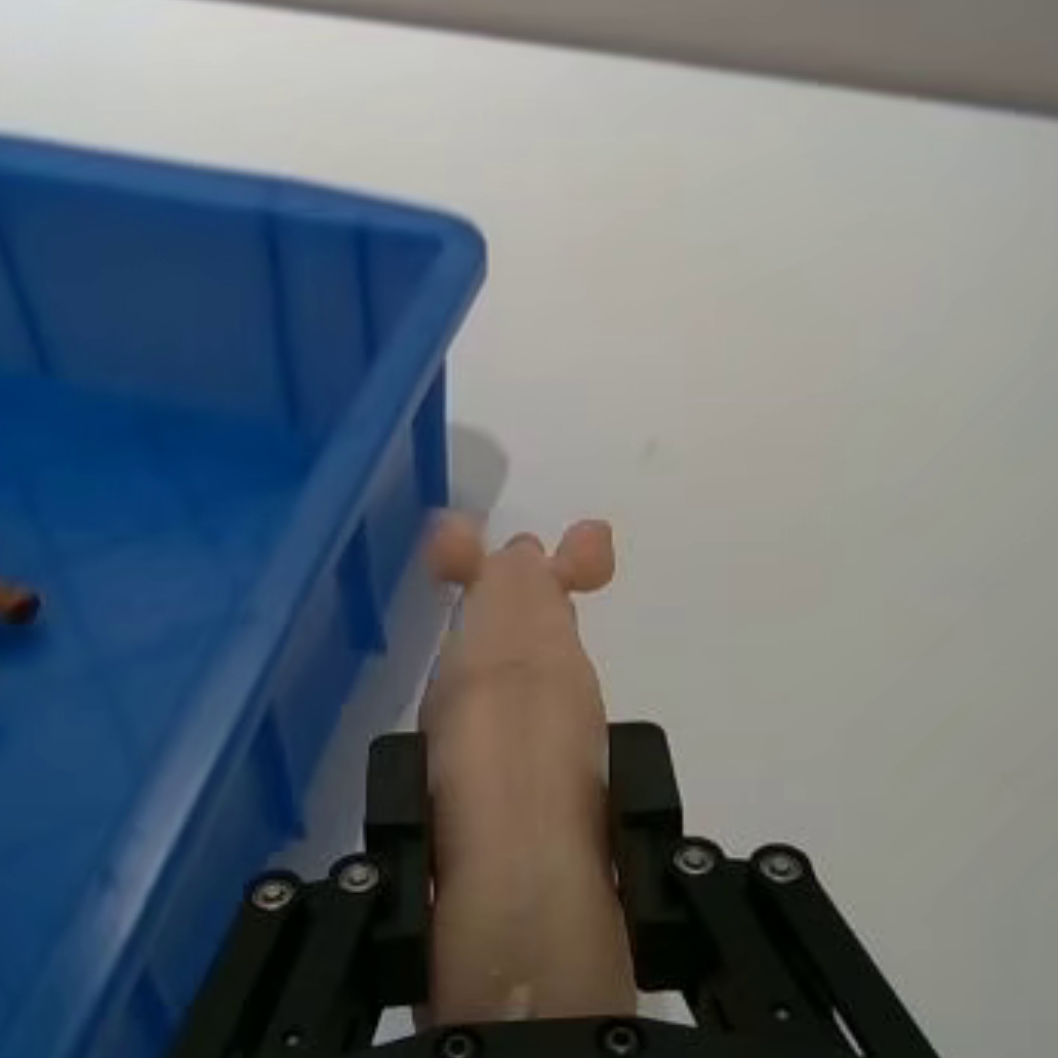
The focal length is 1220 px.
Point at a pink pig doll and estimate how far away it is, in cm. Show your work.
Location: (518, 678)
Opposite edges: (429, 769), (605, 765)
Apparent size = √((605 - 429)² + (769 - 765)²) = 176 px
Actual size ≈ 2.4 cm
Distance = focal length × actual size / apparent size = 1220 × 2.4 / 176 = 16.6 cm
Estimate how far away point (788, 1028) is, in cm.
12.5
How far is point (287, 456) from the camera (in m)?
0.316
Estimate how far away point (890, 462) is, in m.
0.324
